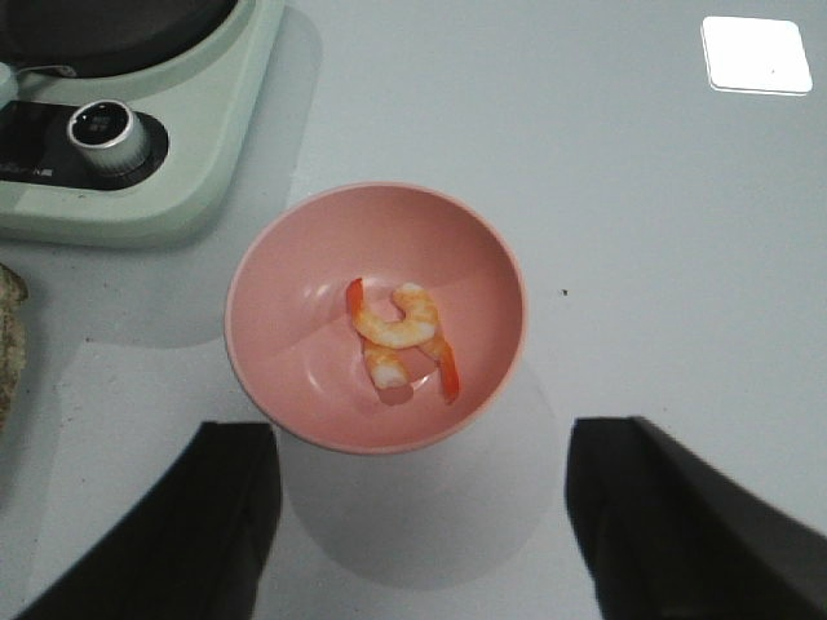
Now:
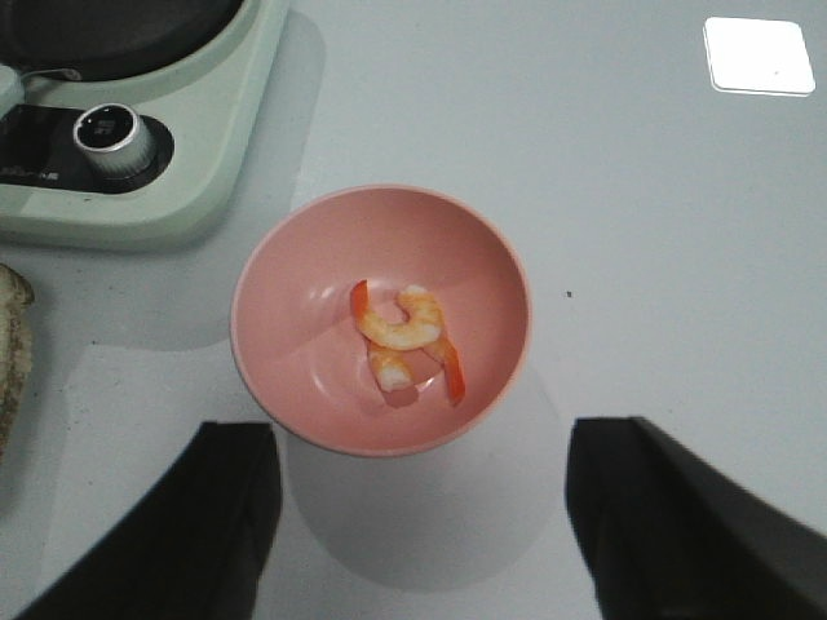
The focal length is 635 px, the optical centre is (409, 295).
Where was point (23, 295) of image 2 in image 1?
[17, 292]
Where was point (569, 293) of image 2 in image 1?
[565, 292]
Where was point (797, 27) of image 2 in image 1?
[795, 26]
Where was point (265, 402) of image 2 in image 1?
[259, 400]
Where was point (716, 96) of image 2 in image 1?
[714, 95]
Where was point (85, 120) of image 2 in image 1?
[80, 117]
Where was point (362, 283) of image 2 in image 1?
[357, 281]
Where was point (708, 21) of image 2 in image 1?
[706, 20]
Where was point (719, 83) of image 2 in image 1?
[716, 82]
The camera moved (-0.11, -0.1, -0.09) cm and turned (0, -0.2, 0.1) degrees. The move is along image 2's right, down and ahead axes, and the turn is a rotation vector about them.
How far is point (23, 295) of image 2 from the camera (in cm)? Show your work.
In image 1: (17, 292)
Lens distortion: small
With the camera's turn undone = (17, 292) rotated by (0, 0.2, -0.1) degrees = (20, 293)
Disparity in x = 20 - 23 = -3 px, too small to triangulate
Depth by eye: about 32.3 cm
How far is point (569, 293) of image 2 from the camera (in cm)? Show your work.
In image 1: (565, 292)
Lens distortion: small
With the camera's turn undone = (565, 292) rotated by (0, 0.2, -0.1) degrees = (567, 292)
Disparity in x = 567 - 569 = -2 px, too small to triangulate
Depth by eye: about 35.3 cm
